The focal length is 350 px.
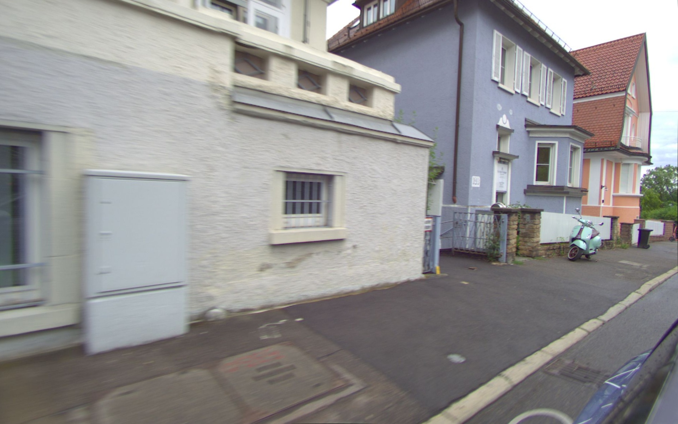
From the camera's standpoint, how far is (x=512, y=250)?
28.0 feet

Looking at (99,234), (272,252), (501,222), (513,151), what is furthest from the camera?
(513,151)

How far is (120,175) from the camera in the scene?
285cm

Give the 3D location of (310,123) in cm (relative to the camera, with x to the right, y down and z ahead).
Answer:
(-31, -102, 440)

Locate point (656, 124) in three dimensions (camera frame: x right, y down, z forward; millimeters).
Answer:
(22999, -5718, 25062)

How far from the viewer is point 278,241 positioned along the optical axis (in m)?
4.13

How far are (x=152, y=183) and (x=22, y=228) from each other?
3.81 feet

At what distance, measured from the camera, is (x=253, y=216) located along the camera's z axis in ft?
13.2

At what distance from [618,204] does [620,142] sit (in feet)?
14.9

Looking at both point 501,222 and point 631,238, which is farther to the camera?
point 631,238

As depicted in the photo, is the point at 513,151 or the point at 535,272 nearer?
the point at 535,272

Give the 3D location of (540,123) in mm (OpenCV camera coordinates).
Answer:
(7754, -3079, 13218)

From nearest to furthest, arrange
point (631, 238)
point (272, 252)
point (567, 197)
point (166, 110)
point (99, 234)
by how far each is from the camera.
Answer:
point (99, 234)
point (166, 110)
point (272, 252)
point (567, 197)
point (631, 238)

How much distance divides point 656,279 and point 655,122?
80.0 feet

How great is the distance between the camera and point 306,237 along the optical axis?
14.4ft

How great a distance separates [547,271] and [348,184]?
18.3 ft

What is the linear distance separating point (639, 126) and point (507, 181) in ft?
68.6

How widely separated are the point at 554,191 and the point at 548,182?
53 cm

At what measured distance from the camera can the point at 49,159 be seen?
9.32 ft

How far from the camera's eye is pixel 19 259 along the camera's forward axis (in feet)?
9.93

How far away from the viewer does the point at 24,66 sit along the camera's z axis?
270 centimetres

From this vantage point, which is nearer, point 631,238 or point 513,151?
point 513,151

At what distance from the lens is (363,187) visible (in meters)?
5.09
